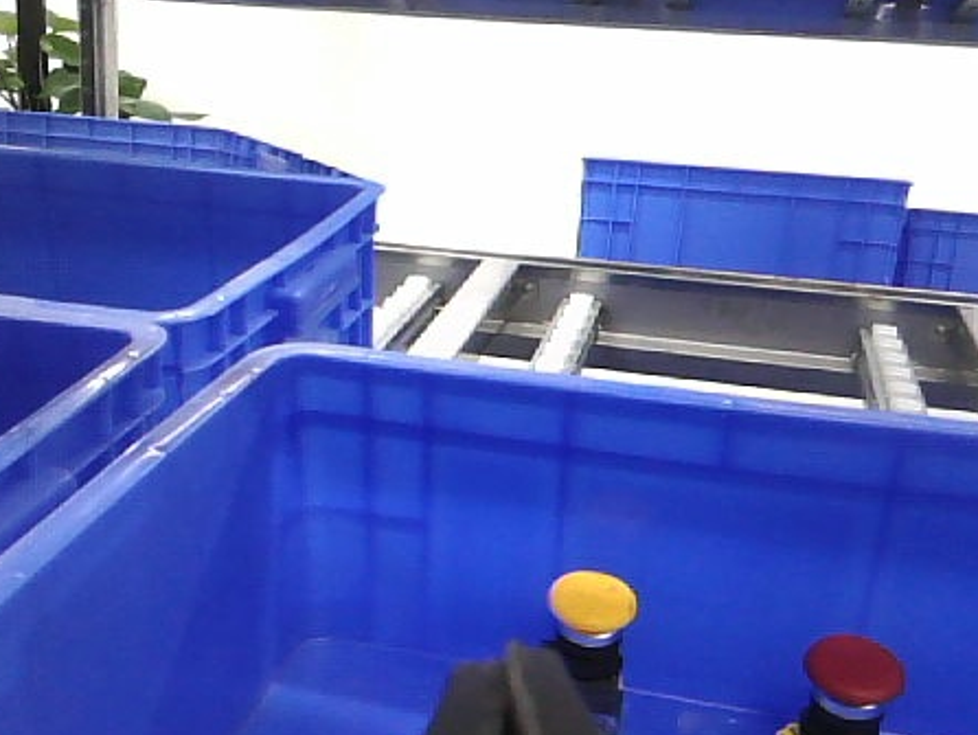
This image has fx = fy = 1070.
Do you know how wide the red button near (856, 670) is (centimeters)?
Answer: It's about 3.7 centimeters across.
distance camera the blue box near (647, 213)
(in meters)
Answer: Approximately 1.234 meters.
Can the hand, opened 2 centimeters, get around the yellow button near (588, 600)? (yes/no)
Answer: No
